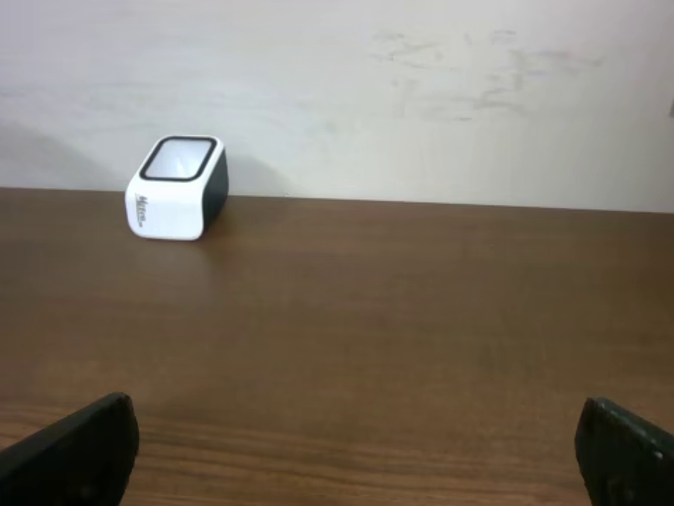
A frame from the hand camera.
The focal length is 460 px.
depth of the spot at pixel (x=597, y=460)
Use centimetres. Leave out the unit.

8.5

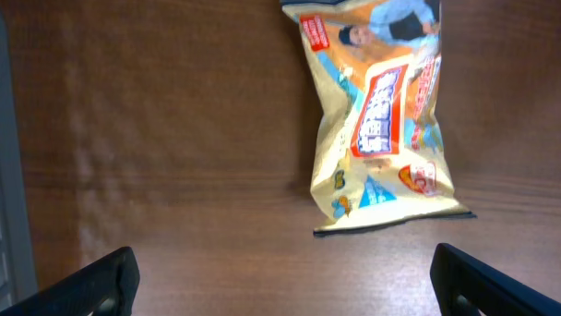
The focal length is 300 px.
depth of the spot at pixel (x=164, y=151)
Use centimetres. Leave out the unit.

27.8

